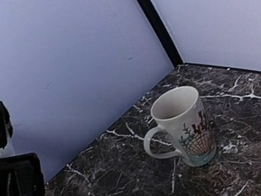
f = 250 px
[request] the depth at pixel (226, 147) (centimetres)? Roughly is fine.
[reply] 47
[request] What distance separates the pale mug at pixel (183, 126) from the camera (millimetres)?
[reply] 408
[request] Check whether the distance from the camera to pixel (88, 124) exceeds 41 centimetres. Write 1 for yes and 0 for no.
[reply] 1
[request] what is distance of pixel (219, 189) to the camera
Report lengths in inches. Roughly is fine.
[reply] 16
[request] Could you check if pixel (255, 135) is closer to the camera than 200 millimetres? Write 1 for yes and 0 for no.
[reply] 0
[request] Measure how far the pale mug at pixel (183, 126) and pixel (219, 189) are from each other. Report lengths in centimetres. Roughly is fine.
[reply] 13
